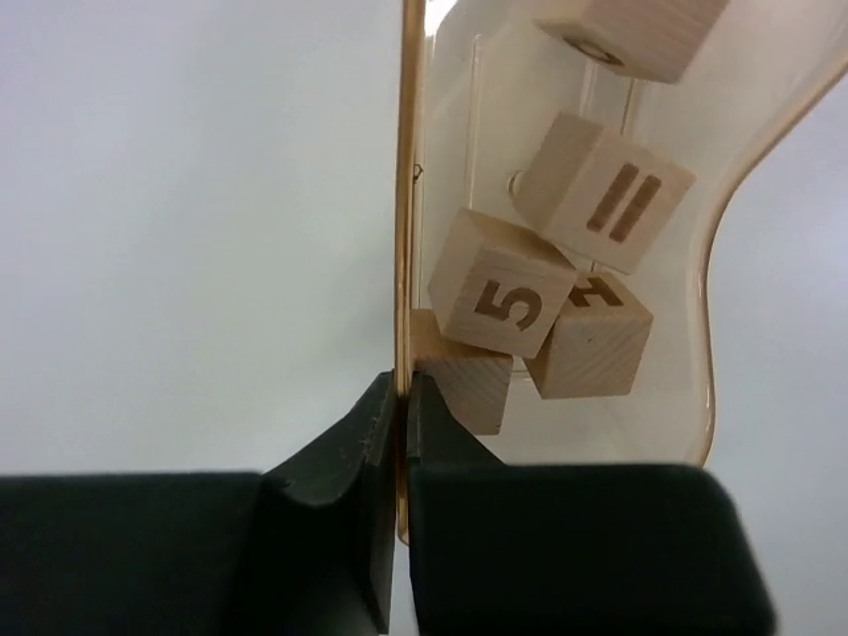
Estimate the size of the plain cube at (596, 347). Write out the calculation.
Real size ~ 3.5 cm
Opposite edges: (563, 398), (631, 294)
Size in the image = sqrt((631 - 563)**2 + (398 - 294)**2) = 124 px
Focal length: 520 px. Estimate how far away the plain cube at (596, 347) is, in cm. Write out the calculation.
Distance from the camera = focal length * real size / size in the image = 520 * 3.5 / 124 = 14.7 cm
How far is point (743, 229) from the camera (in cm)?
17.7
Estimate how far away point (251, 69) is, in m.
0.223
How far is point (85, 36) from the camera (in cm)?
24.9
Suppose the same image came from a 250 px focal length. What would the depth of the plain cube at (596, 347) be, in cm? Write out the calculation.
Distance from the camera = focal length * real size / size in the image = 250 * 3.5 / 124 = 7.1 cm
